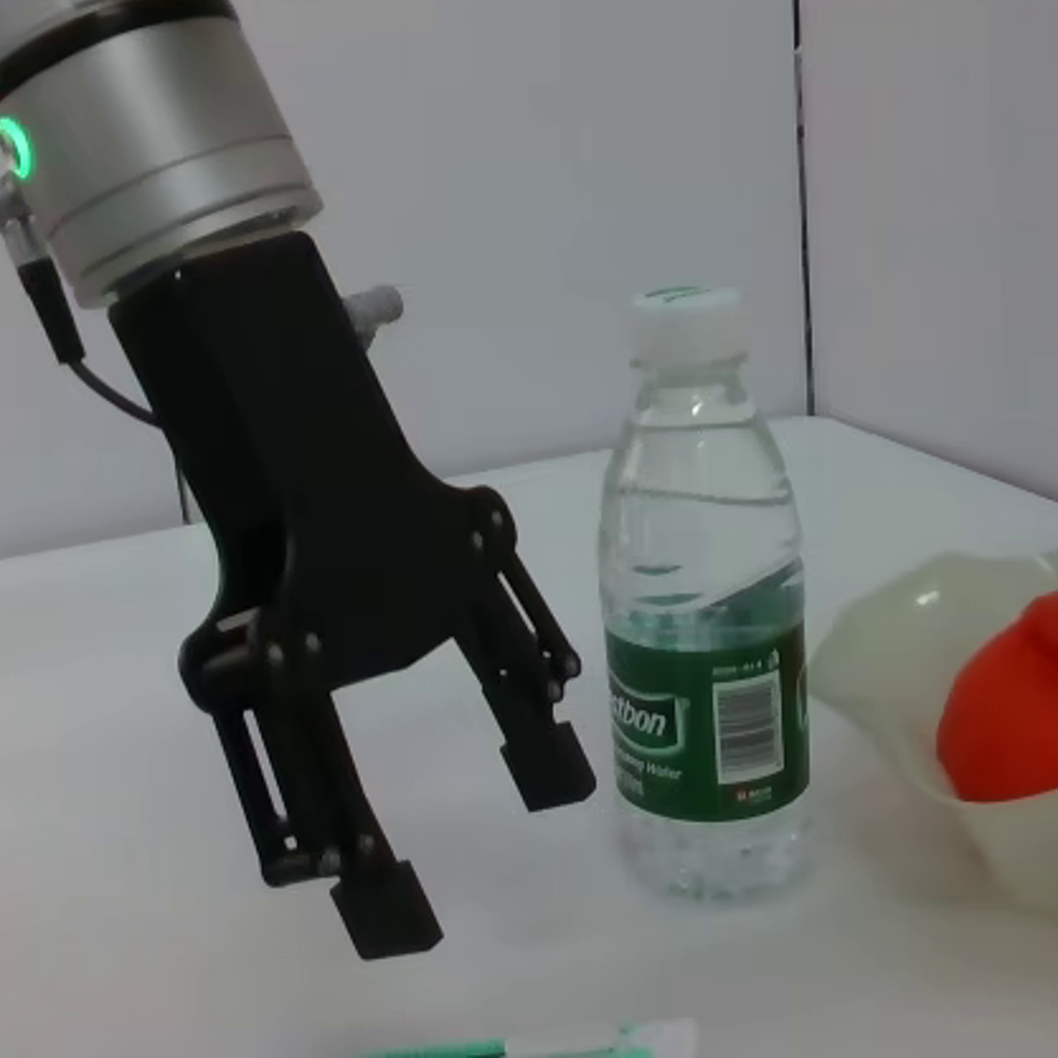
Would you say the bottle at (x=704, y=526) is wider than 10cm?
No
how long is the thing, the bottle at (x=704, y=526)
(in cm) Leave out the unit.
18.0
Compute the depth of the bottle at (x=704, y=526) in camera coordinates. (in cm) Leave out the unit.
42.6
